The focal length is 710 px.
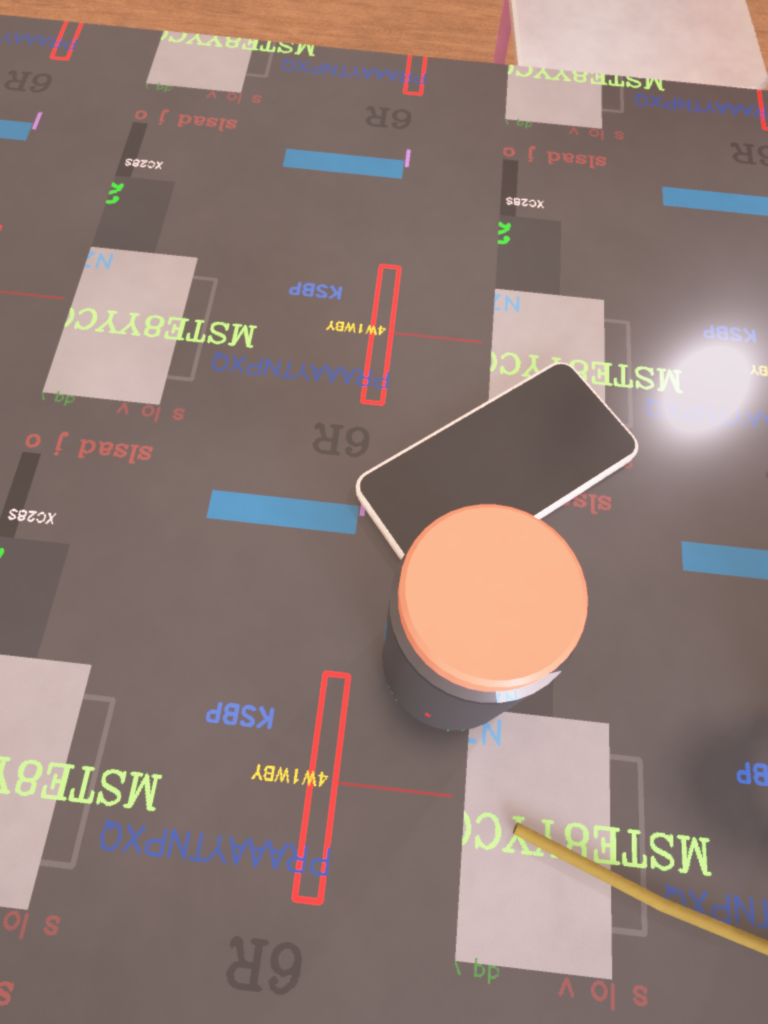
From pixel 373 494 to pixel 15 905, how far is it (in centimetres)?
26.6

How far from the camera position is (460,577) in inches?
10.03

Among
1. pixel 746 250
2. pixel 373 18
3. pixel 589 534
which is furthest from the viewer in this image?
pixel 373 18

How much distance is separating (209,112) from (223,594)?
14.60 inches

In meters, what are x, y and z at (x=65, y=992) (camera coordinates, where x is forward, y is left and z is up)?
(0.320, 0.143, -0.216)

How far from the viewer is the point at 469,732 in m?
0.367

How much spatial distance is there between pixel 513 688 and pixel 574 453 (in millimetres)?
207

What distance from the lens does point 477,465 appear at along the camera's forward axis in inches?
16.34

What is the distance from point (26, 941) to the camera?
0.327 meters

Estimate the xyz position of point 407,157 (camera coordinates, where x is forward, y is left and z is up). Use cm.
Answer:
(51.6, -1.7, 25.7)

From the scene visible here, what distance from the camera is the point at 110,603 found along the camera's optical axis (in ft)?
1.270

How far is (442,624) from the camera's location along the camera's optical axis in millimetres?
248

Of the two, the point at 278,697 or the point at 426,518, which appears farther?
the point at 426,518

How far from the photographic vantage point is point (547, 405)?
431 mm

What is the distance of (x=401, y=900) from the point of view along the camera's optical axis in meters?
0.337

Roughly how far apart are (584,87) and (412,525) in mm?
392

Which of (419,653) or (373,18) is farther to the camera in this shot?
(373,18)
